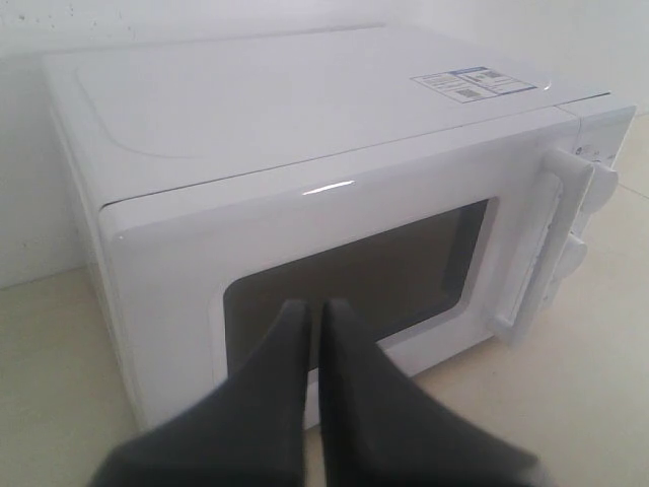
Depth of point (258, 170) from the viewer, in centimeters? 29.3 cm
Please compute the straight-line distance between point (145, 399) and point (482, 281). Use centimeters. 28.0 cm
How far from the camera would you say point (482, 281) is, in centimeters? 42.9 cm
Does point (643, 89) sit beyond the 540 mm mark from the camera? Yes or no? Yes
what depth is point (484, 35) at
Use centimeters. 71.1 cm
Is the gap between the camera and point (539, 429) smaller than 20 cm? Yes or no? No
